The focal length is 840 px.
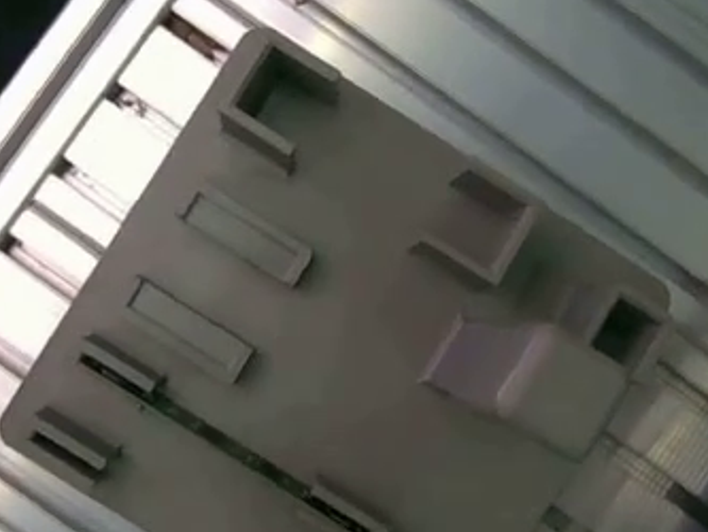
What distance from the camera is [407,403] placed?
358 mm

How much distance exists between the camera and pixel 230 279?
0.351 m

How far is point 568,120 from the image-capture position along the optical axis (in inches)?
14.76

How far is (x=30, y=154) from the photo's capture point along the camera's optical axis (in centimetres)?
35.4

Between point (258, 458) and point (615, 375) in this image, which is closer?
point (615, 375)

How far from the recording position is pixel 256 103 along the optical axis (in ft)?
1.135

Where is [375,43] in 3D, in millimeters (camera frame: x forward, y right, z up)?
(368, 9, 97)

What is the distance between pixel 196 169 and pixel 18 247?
0.086m

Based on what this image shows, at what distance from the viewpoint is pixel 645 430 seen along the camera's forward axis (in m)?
0.374

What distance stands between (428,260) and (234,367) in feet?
0.303

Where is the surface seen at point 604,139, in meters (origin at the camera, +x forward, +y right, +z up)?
(0.376, 0.110, 0.055)

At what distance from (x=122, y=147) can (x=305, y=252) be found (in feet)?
0.304

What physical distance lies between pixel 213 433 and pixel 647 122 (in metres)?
0.232

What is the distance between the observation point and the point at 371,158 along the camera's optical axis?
0.359 metres

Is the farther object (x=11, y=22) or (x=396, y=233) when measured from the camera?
(x=11, y=22)

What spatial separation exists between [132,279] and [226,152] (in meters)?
0.066

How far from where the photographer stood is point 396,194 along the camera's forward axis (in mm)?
359

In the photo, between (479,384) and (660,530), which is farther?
(660,530)

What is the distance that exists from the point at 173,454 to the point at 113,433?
0.026 meters

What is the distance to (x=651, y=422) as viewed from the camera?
0.374 meters

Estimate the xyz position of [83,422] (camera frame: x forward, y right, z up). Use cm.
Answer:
(34.5, -11.3, -6.5)

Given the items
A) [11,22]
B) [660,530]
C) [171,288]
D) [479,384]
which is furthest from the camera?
[11,22]

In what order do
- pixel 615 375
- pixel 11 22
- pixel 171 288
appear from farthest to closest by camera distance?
pixel 11 22
pixel 171 288
pixel 615 375
